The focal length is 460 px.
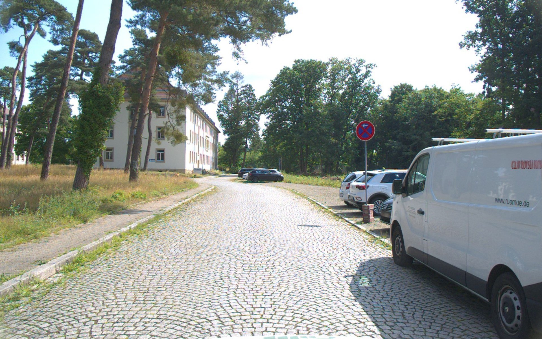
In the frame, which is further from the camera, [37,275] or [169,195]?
[169,195]

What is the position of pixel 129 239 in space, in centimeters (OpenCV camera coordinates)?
(-327, 155, 1019)

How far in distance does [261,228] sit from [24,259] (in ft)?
18.5

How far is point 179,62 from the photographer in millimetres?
20640

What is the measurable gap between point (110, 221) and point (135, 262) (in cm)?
539

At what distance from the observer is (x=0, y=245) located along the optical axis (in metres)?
8.06

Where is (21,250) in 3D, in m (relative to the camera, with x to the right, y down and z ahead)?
(-4.57, 1.43, 8.20)

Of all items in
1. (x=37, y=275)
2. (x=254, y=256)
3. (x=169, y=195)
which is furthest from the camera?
(x=169, y=195)

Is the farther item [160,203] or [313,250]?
[160,203]

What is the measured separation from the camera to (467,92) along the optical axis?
6716 centimetres

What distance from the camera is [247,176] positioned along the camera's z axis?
5576 cm

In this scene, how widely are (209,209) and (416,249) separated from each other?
11074mm

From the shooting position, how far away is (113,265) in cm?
732

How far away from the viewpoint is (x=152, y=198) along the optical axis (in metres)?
20.2

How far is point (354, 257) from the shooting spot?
8296 mm

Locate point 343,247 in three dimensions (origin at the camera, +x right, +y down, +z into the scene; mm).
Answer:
(1388, 1559, 9255)

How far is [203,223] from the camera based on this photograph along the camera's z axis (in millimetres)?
12661

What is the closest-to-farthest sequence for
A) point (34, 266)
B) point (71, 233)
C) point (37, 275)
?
point (37, 275), point (34, 266), point (71, 233)

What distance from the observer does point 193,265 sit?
23.8ft

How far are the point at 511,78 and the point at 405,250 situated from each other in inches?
2173

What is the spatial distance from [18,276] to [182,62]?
51.3 feet

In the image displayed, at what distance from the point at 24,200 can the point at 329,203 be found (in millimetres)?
12621

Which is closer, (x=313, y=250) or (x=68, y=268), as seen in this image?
(x=68, y=268)
